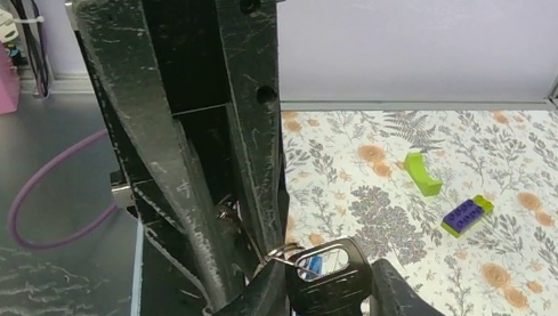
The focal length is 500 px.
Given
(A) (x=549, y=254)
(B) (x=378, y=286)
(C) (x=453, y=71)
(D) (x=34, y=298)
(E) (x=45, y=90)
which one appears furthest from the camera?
(C) (x=453, y=71)

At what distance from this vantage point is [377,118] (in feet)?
2.92

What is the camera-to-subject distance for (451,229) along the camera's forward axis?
685 millimetres

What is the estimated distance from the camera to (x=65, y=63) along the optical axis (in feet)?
2.93

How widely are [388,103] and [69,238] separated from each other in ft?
2.03

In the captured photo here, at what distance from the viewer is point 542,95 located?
106.5cm

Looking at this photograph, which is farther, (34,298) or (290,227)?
(290,227)

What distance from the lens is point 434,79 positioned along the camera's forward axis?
1.01 meters

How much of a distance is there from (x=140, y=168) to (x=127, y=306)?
0.43m

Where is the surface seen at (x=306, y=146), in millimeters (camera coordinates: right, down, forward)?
(47, -18, 814)

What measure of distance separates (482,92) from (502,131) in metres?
0.18

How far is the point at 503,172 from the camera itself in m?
0.80

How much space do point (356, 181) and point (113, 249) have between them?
0.36m

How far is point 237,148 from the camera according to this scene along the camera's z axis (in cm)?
18.3

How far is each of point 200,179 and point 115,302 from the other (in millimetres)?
451

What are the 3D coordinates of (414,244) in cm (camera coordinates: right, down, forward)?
(19.1, 12.1, 67.0)

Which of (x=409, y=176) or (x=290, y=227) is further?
(x=409, y=176)

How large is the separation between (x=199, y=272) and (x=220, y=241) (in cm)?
1.3

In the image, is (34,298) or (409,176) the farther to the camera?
(409,176)

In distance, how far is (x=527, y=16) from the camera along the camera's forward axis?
93.1cm

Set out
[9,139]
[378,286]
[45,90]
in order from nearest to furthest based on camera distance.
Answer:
[378,286] < [9,139] < [45,90]

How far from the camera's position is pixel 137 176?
0.20m

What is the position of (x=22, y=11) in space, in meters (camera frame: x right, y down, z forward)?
(-0.386, -0.219, 0.816)
